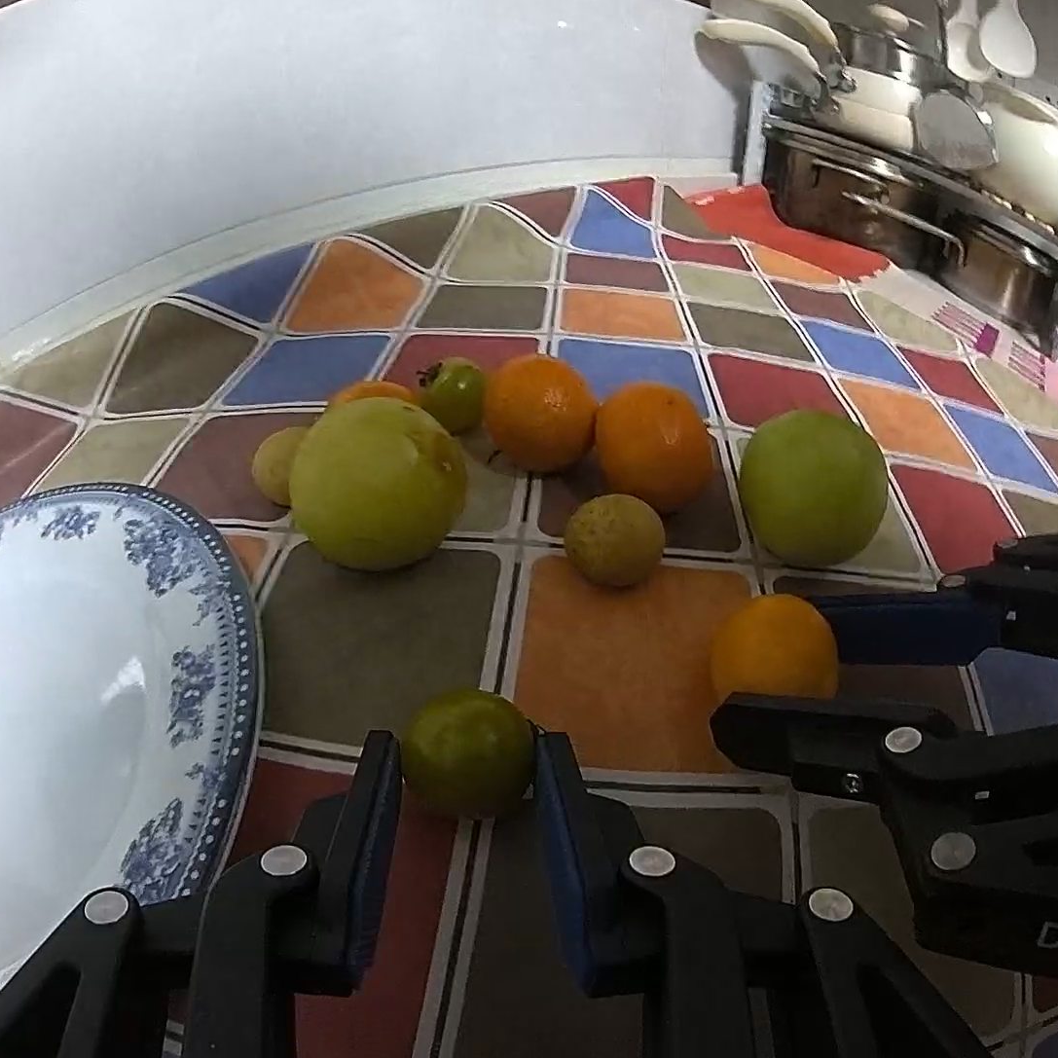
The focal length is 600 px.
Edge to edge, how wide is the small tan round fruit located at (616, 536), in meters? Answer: The width across the small tan round fruit located at (616, 536) works out to 0.029m.
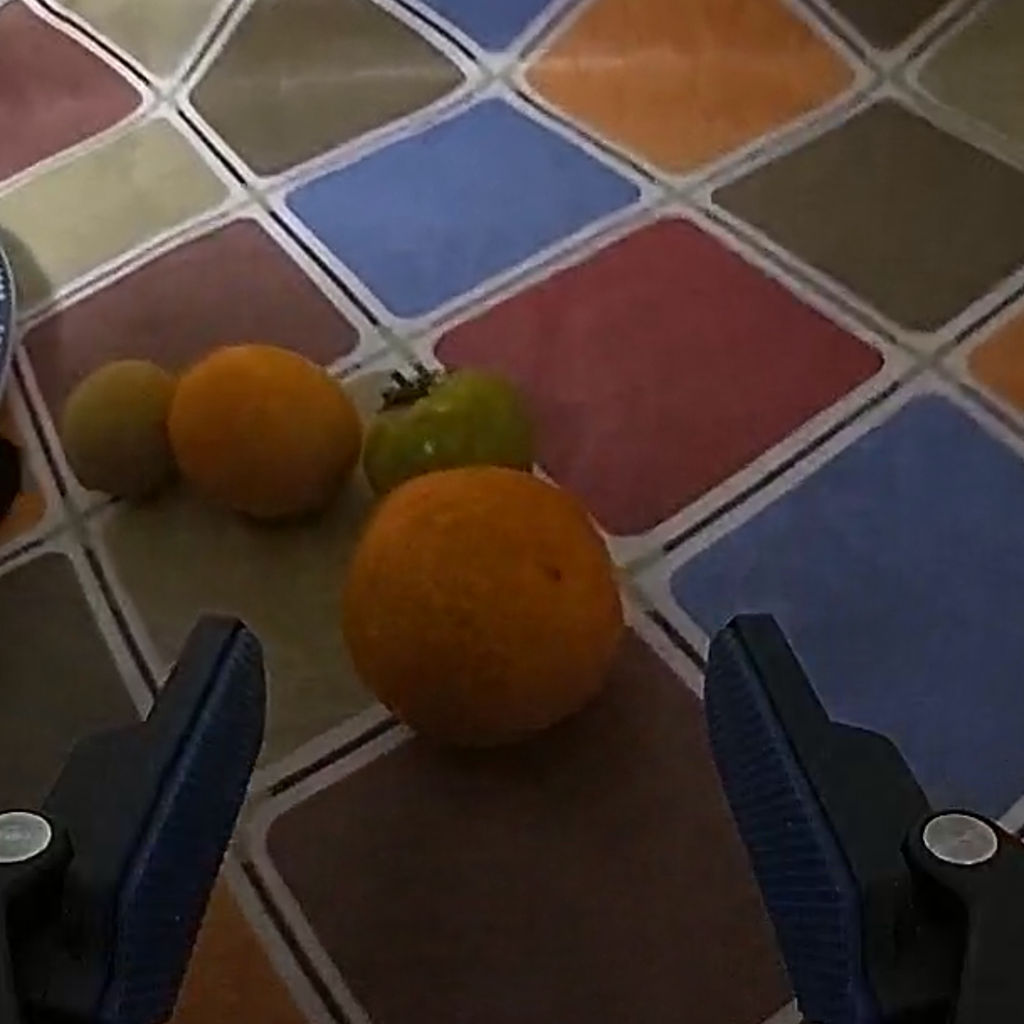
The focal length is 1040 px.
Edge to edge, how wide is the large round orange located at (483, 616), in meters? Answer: The width across the large round orange located at (483, 616) works out to 0.039m.
